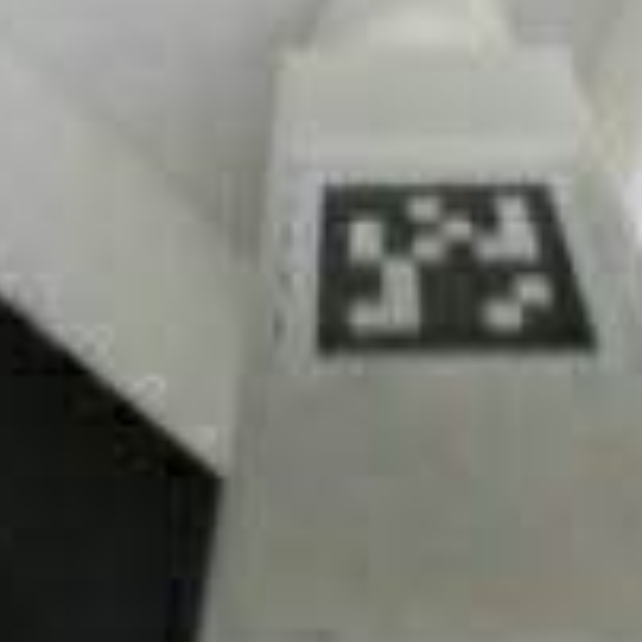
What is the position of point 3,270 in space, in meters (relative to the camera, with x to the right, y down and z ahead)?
(-0.039, -0.004, 0.127)

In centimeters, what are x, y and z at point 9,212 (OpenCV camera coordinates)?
(-3.8, -0.8, 12.7)

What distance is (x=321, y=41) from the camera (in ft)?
0.444

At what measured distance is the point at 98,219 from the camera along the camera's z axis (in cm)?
13.4

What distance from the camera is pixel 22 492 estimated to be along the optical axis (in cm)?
15.8

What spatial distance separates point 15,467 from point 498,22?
82 mm

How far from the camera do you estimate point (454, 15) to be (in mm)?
130

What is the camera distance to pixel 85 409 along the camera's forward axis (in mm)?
155

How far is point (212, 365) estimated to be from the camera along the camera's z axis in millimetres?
132

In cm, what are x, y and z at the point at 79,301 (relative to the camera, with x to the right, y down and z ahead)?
(-3.0, -0.1, 12.7)

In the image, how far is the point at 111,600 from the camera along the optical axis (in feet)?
0.531

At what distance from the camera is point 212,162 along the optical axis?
144mm

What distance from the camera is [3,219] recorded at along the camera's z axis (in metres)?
0.126
